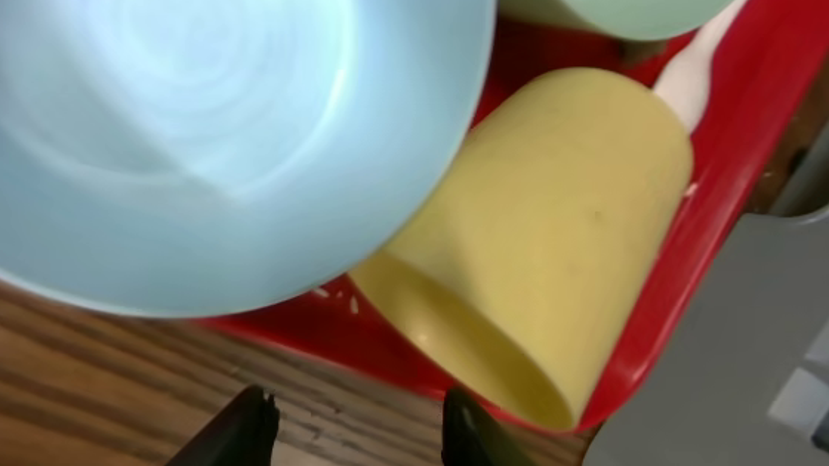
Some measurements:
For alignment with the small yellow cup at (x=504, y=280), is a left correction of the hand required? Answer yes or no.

No.

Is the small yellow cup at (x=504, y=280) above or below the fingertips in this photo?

Above.

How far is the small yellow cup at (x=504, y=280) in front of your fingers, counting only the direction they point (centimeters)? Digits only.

2.7

